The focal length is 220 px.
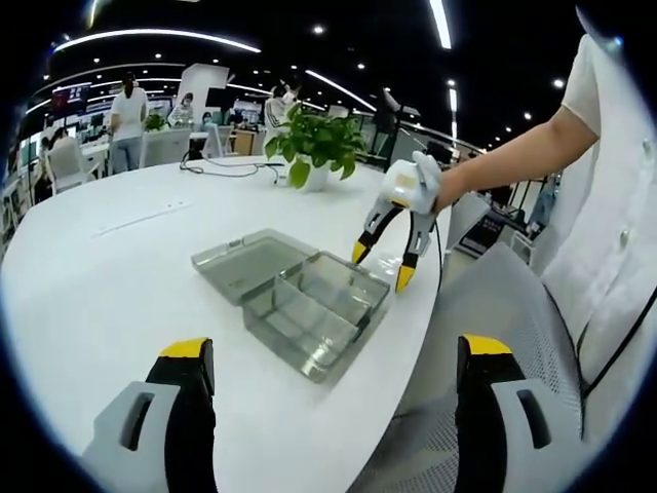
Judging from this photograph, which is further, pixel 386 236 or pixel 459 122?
pixel 459 122

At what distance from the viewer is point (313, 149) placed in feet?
2.160

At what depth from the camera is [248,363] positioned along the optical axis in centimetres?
18.8

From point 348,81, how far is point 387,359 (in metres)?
5.474

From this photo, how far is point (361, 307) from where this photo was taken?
30.4 centimetres

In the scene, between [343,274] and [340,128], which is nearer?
[343,274]

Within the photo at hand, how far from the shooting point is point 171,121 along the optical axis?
2.404 metres

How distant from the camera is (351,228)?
555mm

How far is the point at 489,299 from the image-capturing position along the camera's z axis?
9.64 inches

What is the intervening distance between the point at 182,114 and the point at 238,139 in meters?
1.637

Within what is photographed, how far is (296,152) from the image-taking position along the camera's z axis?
669mm

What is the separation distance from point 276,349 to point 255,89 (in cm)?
584.5

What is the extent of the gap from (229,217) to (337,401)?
429 millimetres

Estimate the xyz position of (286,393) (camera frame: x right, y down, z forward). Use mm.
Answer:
(-44, 143, 170)

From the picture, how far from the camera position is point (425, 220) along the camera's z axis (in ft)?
0.978

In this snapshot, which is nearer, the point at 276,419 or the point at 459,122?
the point at 276,419

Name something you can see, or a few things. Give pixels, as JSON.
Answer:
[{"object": "box", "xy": [319, 309]}]

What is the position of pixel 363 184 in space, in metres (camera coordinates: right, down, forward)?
(0.166, -0.330, 1.128)
